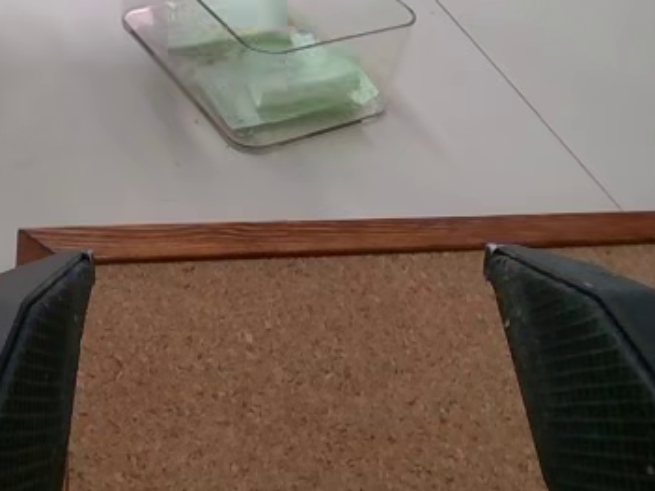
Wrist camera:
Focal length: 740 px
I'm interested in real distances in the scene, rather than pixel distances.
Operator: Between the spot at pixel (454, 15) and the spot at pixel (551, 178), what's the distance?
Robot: 157 mm.
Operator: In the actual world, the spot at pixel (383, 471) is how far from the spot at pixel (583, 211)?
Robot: 169 mm.
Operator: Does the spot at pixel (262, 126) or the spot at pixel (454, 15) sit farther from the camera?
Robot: The spot at pixel (454, 15).
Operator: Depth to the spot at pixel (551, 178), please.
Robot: 361 mm.
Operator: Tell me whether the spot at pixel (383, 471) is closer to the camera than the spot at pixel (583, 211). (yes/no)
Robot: Yes.
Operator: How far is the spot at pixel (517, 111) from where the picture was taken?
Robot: 401 mm.
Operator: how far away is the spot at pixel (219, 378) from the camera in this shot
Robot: 238 mm.
